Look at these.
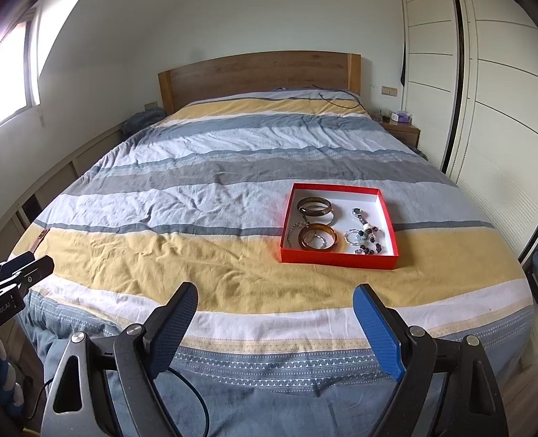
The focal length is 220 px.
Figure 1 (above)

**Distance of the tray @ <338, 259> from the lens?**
Approx. 13.3 in.

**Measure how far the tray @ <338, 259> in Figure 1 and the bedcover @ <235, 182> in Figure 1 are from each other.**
Approx. 14.5 in.

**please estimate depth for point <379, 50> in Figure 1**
Approx. 53.9 in.

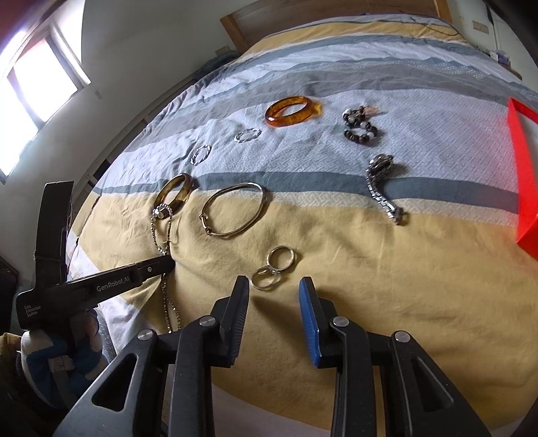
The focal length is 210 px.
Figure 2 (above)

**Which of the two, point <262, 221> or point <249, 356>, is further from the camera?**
Point <262, 221>.

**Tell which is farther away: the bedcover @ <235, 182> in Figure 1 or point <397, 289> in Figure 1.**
The bedcover @ <235, 182> in Figure 1.

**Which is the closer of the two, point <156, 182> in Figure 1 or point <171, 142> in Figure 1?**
Point <156, 182> in Figure 1.

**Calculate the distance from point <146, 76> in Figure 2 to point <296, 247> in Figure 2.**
Approx. 74.5 in.

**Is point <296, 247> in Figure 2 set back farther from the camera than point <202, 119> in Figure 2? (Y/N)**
N.

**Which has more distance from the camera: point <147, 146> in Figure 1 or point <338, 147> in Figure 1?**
Point <147, 146> in Figure 1.

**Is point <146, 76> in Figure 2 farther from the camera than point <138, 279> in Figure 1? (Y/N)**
Y.

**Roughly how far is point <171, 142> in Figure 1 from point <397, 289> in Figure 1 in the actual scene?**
Approx. 45.1 in.

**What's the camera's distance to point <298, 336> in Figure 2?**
Approx. 4.3 in.

